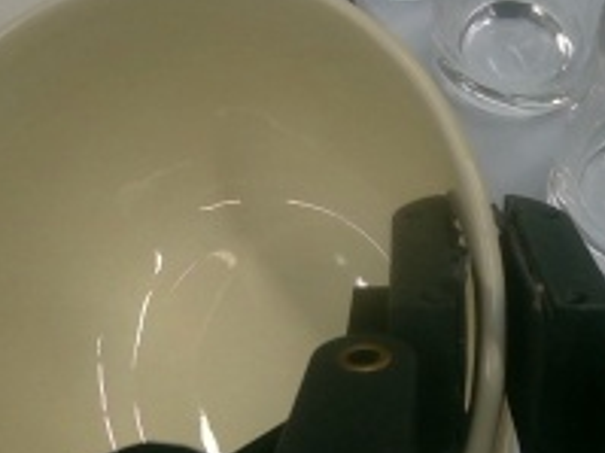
point (323,25) depth estimate (millimeters):
93
point (275,147) depth estimate (millimeters):
133
point (570,89) depth estimate (millimeters):
225
point (135,22) depth estimate (millimeters):
103
point (135,411) depth estimate (millimeters):
148
point (34,290) depth estimate (millimeters):
140
range to point (290,25) (millimeters):
96
